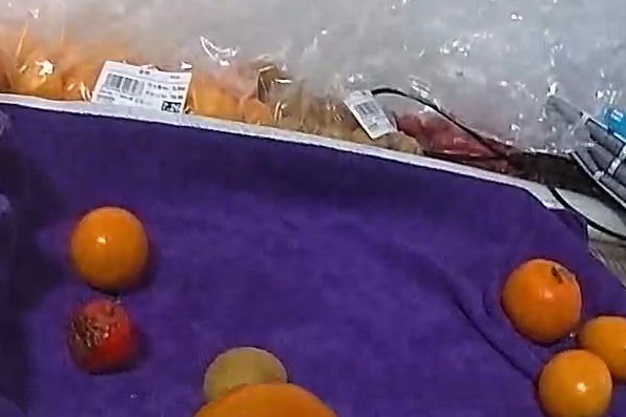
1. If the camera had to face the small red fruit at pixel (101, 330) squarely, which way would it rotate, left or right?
left
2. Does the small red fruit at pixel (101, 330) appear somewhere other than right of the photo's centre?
yes
